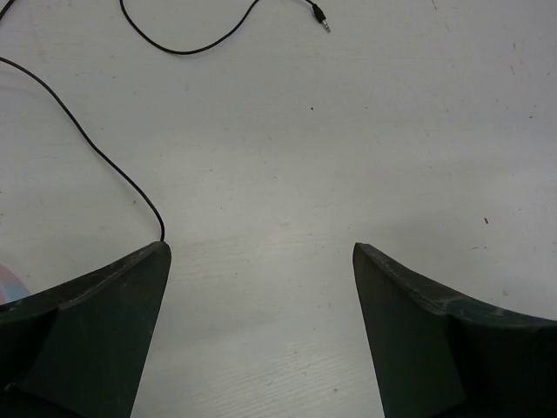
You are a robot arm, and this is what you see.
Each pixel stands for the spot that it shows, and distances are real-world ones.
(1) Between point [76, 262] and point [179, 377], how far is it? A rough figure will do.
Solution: roughly 11 centimetres
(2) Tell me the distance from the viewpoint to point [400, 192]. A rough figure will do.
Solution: roughly 34 centimetres
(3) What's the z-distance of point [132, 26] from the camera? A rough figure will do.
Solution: roughly 32 centimetres
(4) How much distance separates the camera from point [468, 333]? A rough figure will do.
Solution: roughly 6 centimetres
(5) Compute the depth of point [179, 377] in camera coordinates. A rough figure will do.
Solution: roughly 25 centimetres
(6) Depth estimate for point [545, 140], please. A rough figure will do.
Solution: roughly 42 centimetres
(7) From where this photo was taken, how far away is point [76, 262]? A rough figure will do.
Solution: roughly 25 centimetres
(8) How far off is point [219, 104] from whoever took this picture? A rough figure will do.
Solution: roughly 32 centimetres
